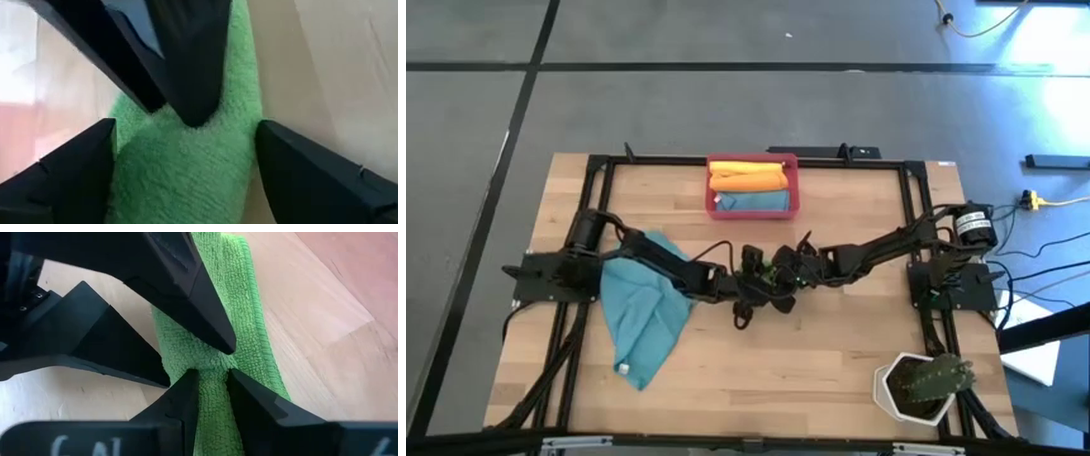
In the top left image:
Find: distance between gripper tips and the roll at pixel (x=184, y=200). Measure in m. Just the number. 0.022
